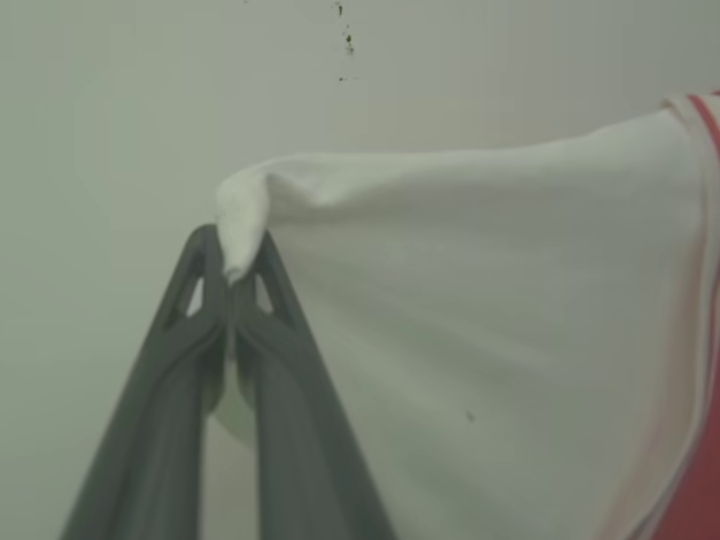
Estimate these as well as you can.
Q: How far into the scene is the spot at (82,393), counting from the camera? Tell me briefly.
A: About 25.7 cm from the camera.
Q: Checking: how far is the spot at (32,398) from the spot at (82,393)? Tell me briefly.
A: It's about 2.3 cm.
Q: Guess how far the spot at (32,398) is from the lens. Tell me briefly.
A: It's roughly 25.1 cm from the lens.
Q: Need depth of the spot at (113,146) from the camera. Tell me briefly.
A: Close to 25.2 cm.
